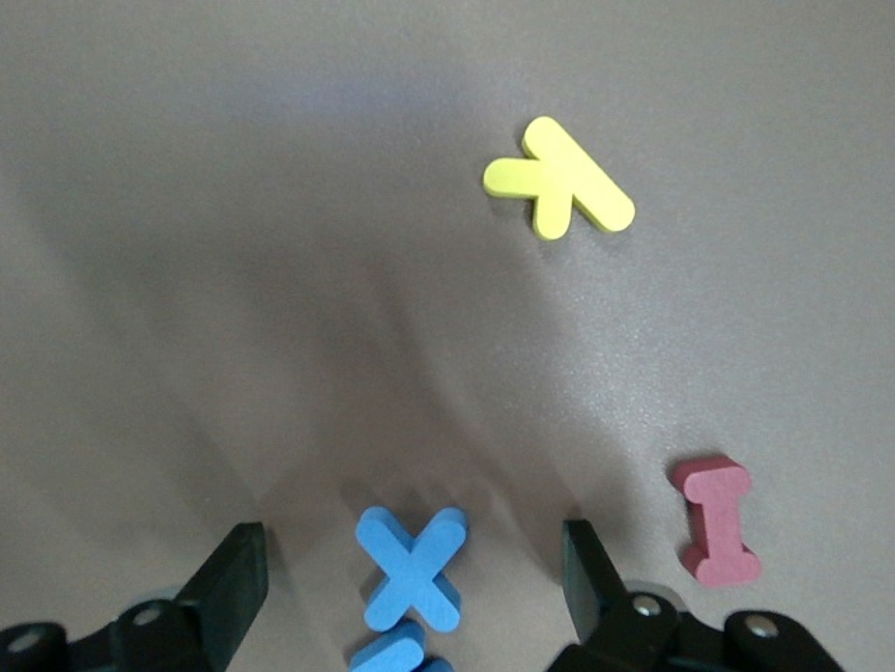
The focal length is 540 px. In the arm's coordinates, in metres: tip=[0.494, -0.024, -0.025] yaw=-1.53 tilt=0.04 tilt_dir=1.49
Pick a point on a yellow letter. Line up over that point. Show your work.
Yellow letter: pixel (558, 196)
Spot straight below the gripper: (415, 535)
Gap right in the picture ≈ 0.038 m
Gap up in the picture ≈ 0.097 m
Picture right, in the arm's axes = (cos(yaw), sin(yaw)) = (cos(-1.53), sin(-1.53)) = (0.041, -0.999)
Picture up, in the arm's axes = (-sin(yaw), cos(yaw)) = (0.999, 0.041)
Move = gap right · picture right + gap up · picture up = 0.038 · (0.041, -0.999) + 0.097 · (0.999, 0.041) = (0.098, -0.034) m
Target = tip + move = (0.494, -0.024) + (0.098, -0.034) = (0.592, -0.058) m
Length of the move = √(0.098² + (-0.034)²) = 0.104 m
Already lined up (within 0.02 m)? 0.104 ≥ 0.02, so no
